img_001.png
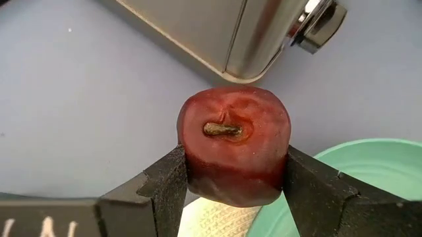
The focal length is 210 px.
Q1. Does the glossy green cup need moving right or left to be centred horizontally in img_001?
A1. left

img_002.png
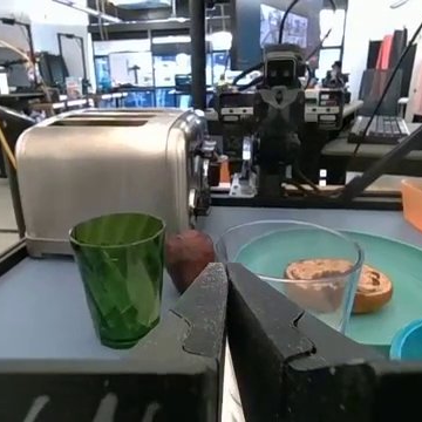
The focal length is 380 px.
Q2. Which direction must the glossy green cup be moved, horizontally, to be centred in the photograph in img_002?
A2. right

